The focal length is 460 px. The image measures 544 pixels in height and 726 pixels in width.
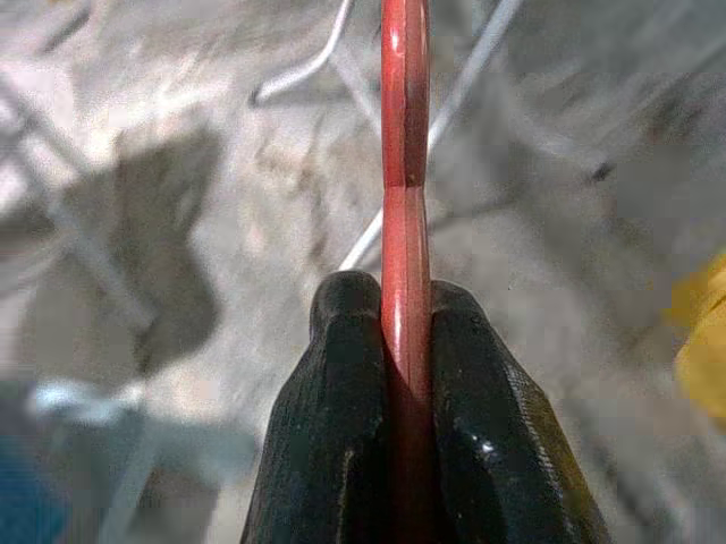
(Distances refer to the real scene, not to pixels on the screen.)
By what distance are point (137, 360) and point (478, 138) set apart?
776 millimetres

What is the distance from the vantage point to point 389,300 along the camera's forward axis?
7.6 cm

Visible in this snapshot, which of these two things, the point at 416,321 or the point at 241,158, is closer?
the point at 416,321

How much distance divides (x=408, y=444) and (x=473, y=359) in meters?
0.015

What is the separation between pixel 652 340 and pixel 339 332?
854mm

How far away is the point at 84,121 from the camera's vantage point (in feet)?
3.493

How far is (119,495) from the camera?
0.420 meters

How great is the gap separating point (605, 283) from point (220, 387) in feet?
2.230

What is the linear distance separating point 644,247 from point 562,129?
0.295 m

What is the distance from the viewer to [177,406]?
742 mm

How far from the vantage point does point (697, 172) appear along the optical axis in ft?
2.897

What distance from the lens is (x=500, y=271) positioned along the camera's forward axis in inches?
32.30

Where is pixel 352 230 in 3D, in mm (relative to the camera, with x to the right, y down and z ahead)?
(-29, -77, 870)

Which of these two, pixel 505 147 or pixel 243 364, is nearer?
pixel 243 364

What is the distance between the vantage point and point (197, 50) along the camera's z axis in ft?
3.805

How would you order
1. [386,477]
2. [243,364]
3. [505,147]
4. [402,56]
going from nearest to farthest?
[386,477] → [402,56] → [243,364] → [505,147]

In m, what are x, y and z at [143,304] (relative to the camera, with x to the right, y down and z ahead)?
(-0.404, 0.059, 0.827)

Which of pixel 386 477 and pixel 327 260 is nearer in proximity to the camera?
pixel 386 477

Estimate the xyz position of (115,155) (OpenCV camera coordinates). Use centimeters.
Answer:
(-55.2, -25.3, 100.1)

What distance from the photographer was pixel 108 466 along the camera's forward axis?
16.74 inches

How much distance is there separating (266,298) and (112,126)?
603 mm

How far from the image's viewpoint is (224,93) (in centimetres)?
107.3

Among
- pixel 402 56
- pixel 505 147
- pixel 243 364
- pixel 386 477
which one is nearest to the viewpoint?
pixel 386 477
